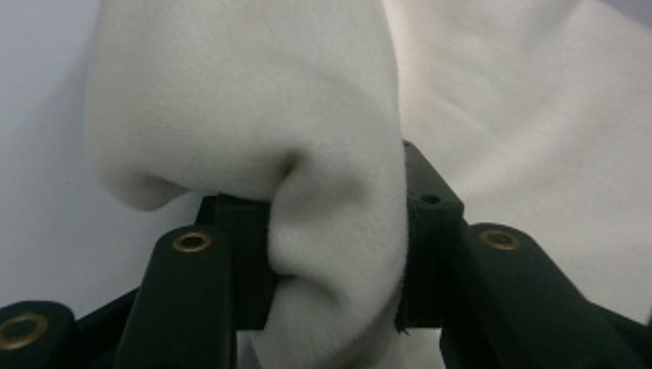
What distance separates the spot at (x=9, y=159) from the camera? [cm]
12.4

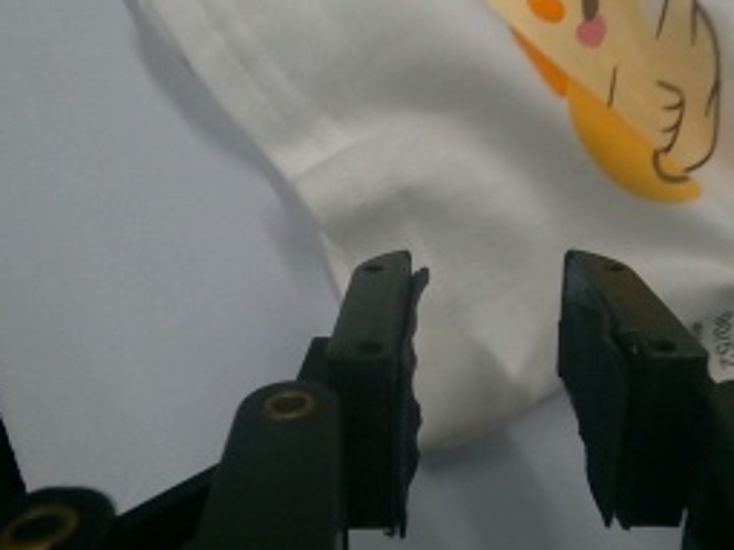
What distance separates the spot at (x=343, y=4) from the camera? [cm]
15.2

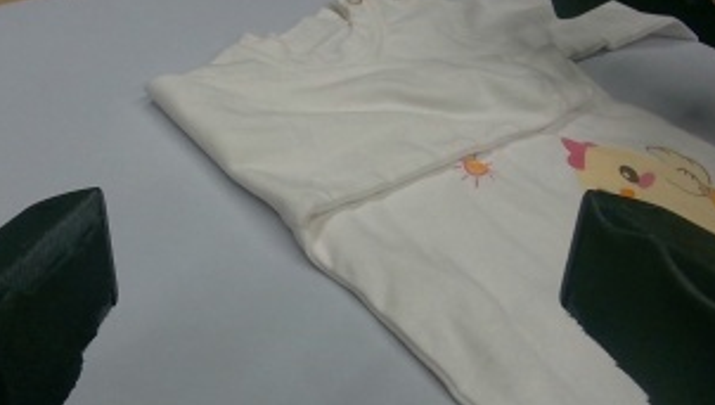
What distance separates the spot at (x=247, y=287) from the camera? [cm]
21.3

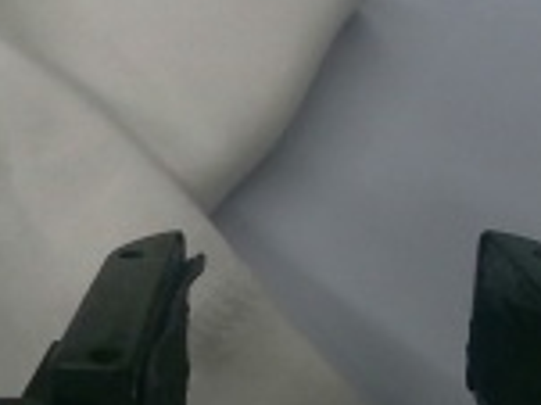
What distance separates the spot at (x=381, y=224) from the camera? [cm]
13.2

